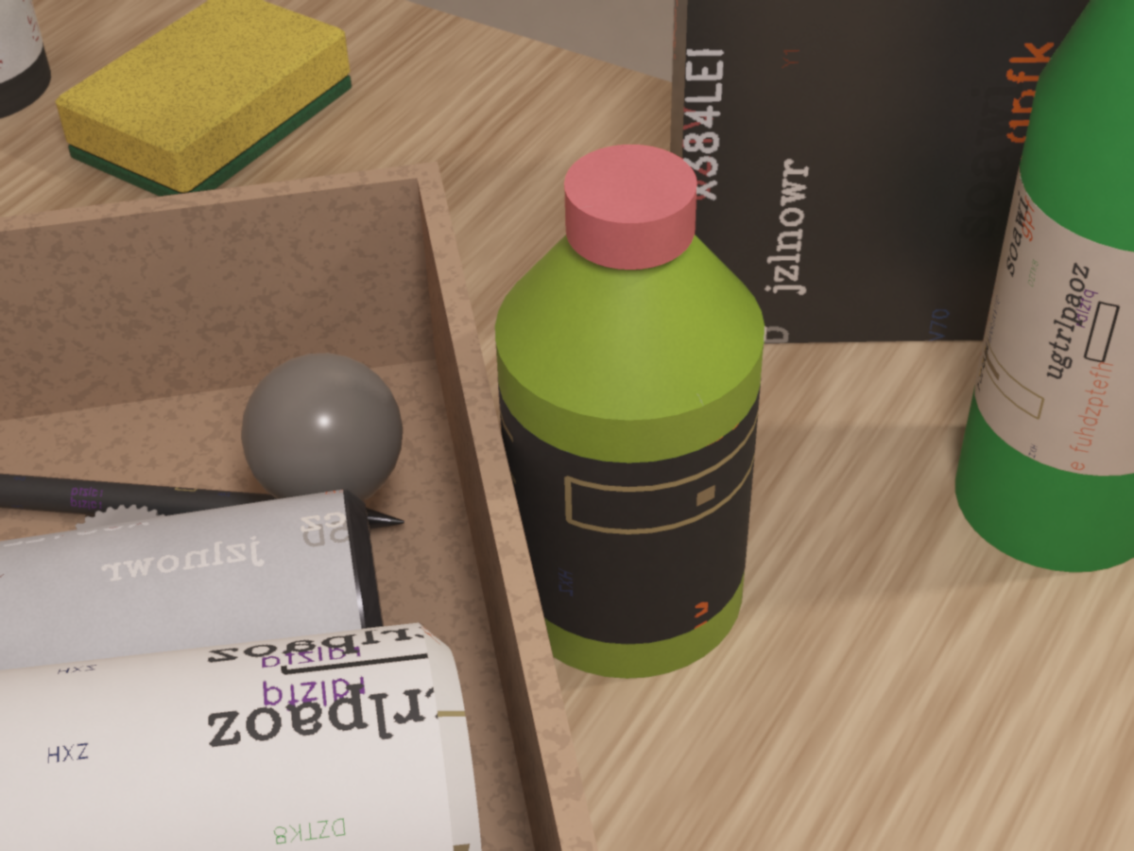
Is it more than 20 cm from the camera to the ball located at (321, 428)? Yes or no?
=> Yes.
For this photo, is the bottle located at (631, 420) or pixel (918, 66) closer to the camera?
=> bottle located at (631, 420)
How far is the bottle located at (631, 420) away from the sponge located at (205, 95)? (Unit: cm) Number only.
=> 29.7
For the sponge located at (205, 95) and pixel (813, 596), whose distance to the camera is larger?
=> sponge located at (205, 95)
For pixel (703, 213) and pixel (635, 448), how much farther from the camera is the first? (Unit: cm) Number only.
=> 12.0
